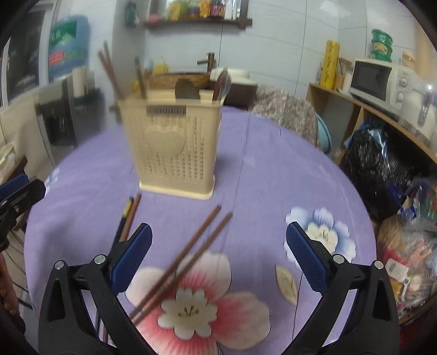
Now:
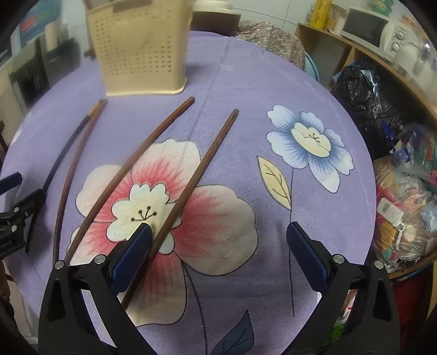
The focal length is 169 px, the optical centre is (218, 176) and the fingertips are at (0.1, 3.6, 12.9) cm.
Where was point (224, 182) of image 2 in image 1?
[248, 288]
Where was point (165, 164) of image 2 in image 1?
[203, 274]
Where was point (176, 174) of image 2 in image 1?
[212, 283]
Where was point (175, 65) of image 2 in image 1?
[207, 173]
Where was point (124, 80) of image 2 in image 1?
[158, 177]
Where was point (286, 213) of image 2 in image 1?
[292, 308]
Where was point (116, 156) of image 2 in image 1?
[158, 261]
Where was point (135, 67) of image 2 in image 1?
[169, 169]
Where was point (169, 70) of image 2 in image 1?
[201, 177]
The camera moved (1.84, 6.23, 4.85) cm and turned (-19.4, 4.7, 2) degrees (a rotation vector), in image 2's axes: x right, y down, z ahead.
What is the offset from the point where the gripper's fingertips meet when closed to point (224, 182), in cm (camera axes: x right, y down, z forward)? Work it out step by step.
In image 1: (248, 288)
Lens distortion: too large to triangulate
Estimated depth ≈ 14.6 cm
Right of the camera = (x - centre x) · depth / focal length = (224 - 218) · 14.6 / 169 = 0.5 cm
Down from the camera = (y - centre y) · depth / focal length = (182 - 176) · 14.6 / 169 = 0.5 cm
Offset = (right, down, depth) - fingertips = (0.5, 0.5, 14.6) - (0.1, 3.6, 12.9) = (0.4, -3.1, 1.7) cm
Between the fingers? no
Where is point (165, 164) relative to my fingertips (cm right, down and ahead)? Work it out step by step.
In image 1: (203, 274)
Lens distortion: too large to triangulate
Estimated depth ≈ 14.8 cm
Right of the camera ≈ -4.9 cm
Down from the camera ≈ -1.1 cm
Offset = (right, down, depth) - fingertips = (-4.9, -1.1, 14.8) - (0.1, 3.6, 12.9) = (-5.0, -4.7, 1.9) cm
Between the fingers? no
